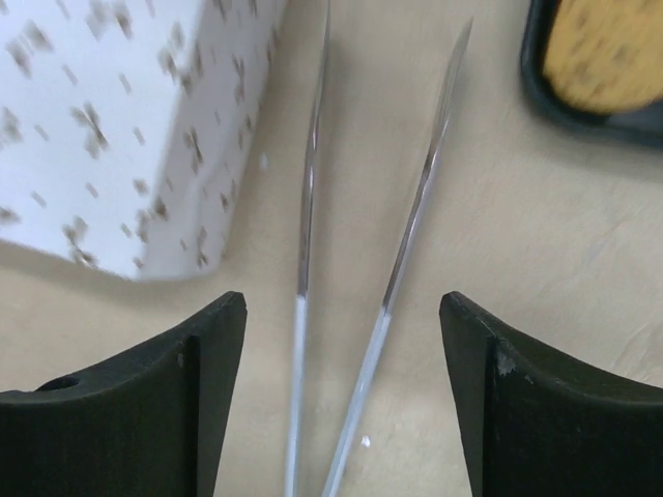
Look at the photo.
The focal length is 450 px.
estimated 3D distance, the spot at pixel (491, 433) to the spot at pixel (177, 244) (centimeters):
13.8
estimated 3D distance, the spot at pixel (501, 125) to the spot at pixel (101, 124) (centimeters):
19.4
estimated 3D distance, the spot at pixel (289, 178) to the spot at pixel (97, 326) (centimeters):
13.5
